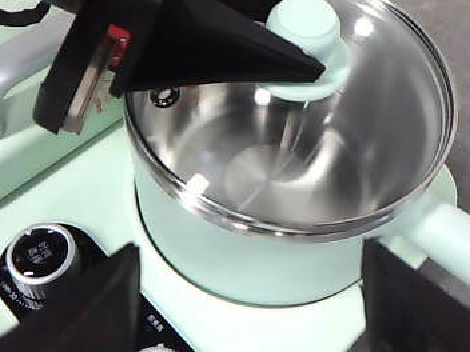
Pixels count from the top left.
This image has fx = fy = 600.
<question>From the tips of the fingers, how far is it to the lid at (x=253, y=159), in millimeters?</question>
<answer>227</answer>
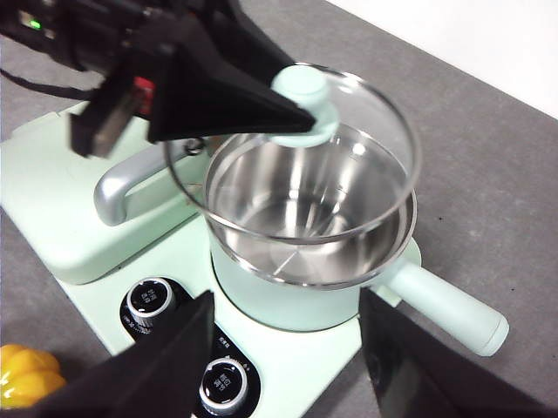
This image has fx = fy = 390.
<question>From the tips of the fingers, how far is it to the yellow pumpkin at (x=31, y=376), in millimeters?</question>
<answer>261</answer>
